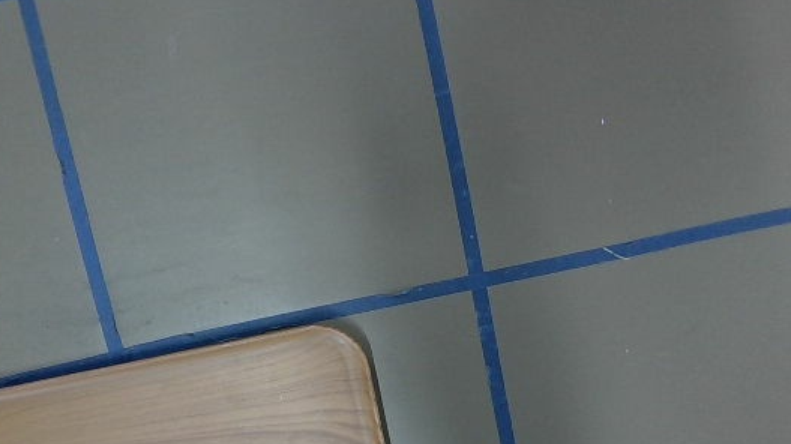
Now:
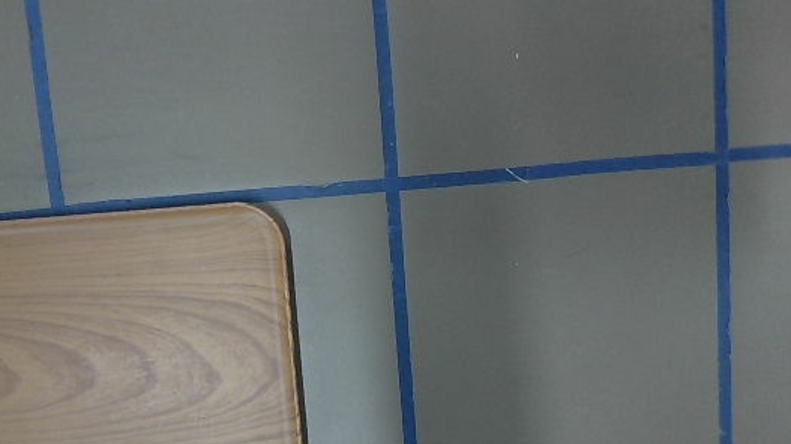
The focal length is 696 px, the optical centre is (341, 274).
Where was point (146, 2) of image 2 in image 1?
[184, 119]
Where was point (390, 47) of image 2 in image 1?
[459, 131]
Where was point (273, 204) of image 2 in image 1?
[350, 319]
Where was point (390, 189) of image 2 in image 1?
[477, 286]
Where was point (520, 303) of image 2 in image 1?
[635, 393]
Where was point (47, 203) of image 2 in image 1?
[103, 348]
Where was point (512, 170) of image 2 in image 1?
[610, 248]
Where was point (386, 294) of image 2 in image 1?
[485, 401]
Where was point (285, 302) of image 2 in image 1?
[376, 424]
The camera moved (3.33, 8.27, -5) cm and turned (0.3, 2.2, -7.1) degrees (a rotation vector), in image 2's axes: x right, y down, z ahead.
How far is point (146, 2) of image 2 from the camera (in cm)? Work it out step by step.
In image 1: (184, 119)
Lens distortion: small
Without the rotation = (184, 119) rotated by (-0.3, -2.2, 7.1) degrees = (176, 101)
Disparity in y = 101 - 2 = 99 px
Pixels from centre = 101 - 274 = -173 px
Depth = (focal length · move down - pixels from centre · move ahead) / disparity = (696 · 8.27 - (-173) · (-5)) / 99 = (5755.92 - 865) / 99 = 4890.92 / 99 = 49.4 cm
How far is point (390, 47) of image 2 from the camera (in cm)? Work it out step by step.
In image 1: (459, 131)
Lens distortion: small
Without the rotation = (459, 131) rotated by (-0.3, -2.2, 7.1) degrees = (448, 150)
Disparity in y = 150 - 47 = 103 px
Pixels from centre = 150 - 274 = -124 px
Depth = (focal length · move down - pixels from centre · move ahead) / disparity = (696 · 8.27 - (-124) · (-5)) / 103 = (5755.92 - 620) / 103 = 5135.92 / 103 = 49.9 cm
